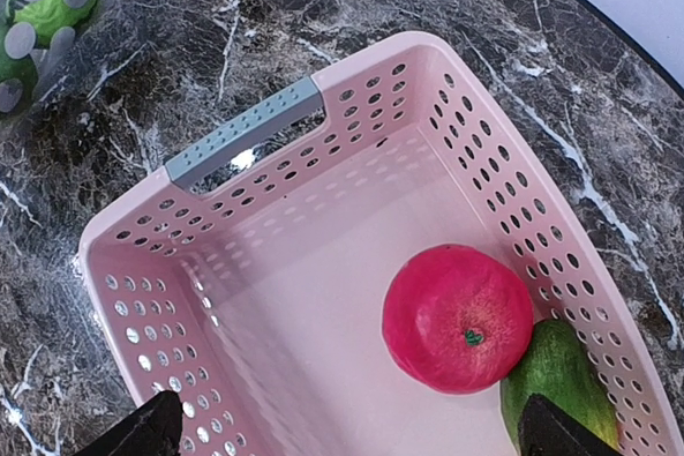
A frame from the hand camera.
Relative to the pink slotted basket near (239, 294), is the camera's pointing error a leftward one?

No

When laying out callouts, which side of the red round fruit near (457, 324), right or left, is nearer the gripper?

Left

